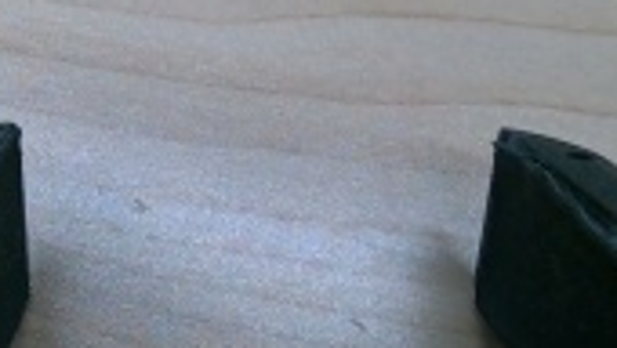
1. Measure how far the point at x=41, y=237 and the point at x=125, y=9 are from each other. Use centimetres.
4 centimeters
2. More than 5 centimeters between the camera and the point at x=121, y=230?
yes
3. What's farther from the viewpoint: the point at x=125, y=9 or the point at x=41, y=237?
the point at x=125, y=9
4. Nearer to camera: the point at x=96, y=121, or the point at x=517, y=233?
the point at x=517, y=233
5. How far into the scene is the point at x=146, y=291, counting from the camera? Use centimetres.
10 centimeters
